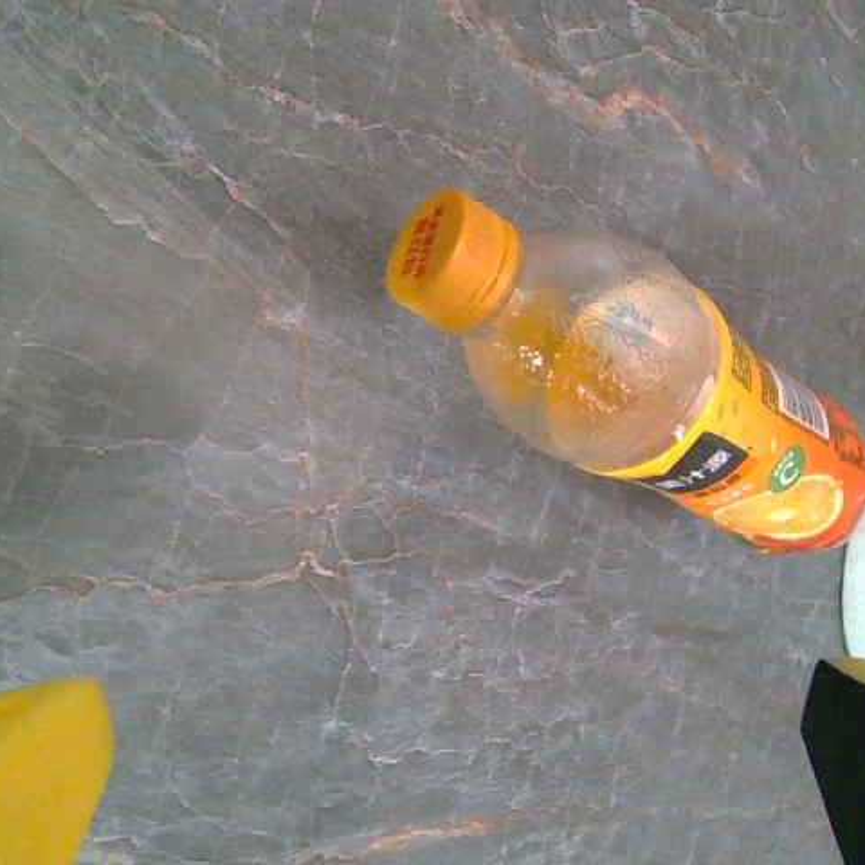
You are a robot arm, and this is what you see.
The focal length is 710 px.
left or right: which way does the yellow cap at (451, 265) go to reach the bottle?
right

Moving the gripper 5 cm ahead, are its fingertips left short of the bottle? Write 1 for yes and 0 for no.
1

